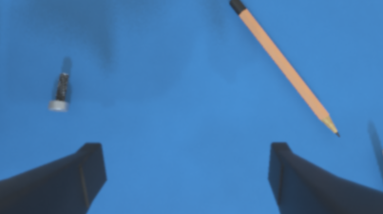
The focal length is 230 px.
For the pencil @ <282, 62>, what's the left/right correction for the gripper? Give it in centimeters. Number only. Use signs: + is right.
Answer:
+6.1
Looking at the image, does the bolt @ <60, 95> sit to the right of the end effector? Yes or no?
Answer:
no
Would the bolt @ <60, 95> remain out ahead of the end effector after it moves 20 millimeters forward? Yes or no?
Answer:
yes
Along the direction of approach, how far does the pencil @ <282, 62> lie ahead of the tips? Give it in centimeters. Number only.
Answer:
8.0
